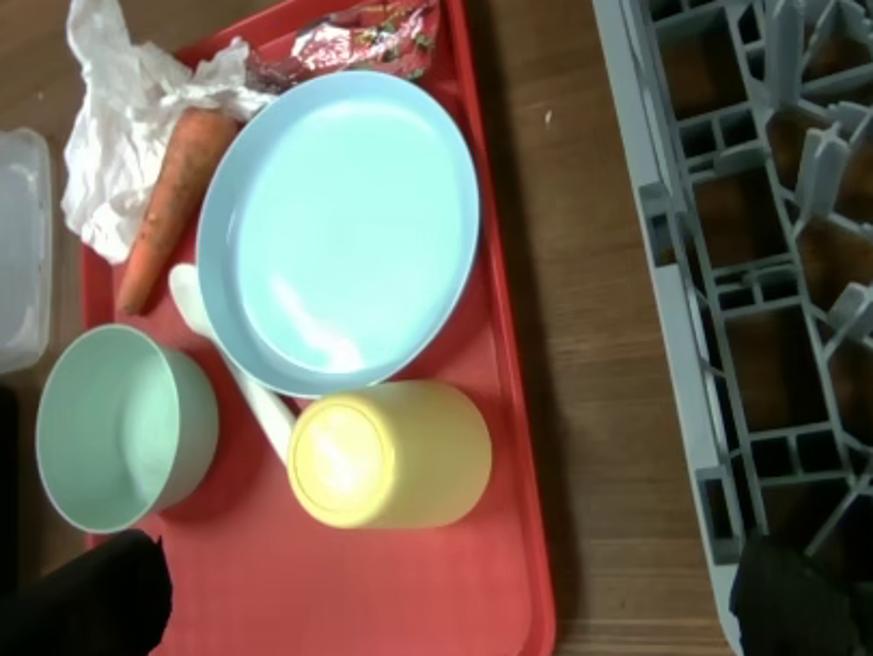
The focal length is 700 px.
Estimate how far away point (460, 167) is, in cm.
37.3
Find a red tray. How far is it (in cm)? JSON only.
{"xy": [326, 613], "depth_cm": 37.7}
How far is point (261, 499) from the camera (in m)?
0.405
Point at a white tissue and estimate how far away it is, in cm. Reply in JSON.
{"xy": [143, 87], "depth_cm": 43.9}
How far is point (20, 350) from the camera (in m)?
0.491
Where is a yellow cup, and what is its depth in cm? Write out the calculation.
Location: (393, 439)
Endpoints: (390, 385), (390, 527)
Span in pixels = 527 - 385 = 142 px
Physical span ~ 6.1 cm
Depth = focal length * physical span / span in pixels = 700 * 6.1 / 142 = 30.1 cm
